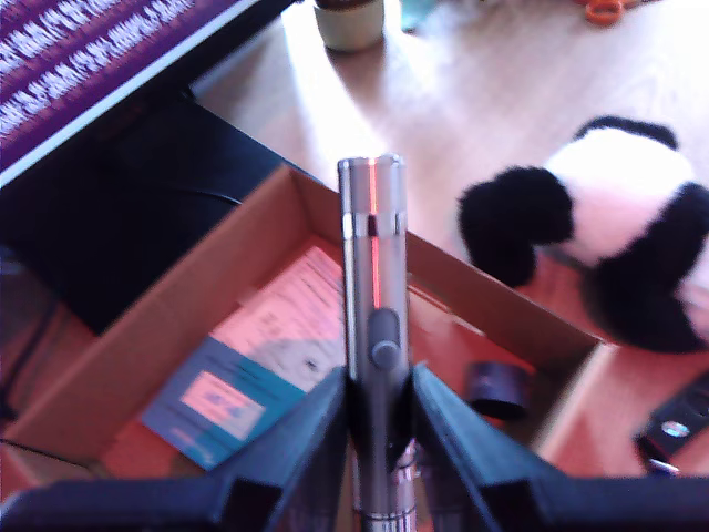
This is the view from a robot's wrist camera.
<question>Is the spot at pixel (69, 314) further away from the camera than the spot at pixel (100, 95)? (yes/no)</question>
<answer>yes</answer>
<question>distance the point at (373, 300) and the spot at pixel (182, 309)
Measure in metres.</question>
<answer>0.203 meters</answer>
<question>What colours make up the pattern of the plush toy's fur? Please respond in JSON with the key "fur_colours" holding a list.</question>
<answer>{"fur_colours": ["black", "white"]}</answer>
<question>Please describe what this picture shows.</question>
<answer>A dark gripper holds a shiny metallic cylinder with a button above an open container of assorted items, with a soft toy and part of a screen nearby.</answer>
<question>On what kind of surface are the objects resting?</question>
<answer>They are resting on a light, wood-toned surface.</answer>
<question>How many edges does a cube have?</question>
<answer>Twelve edges</answer>
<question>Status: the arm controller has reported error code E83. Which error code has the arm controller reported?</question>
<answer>E83</answer>
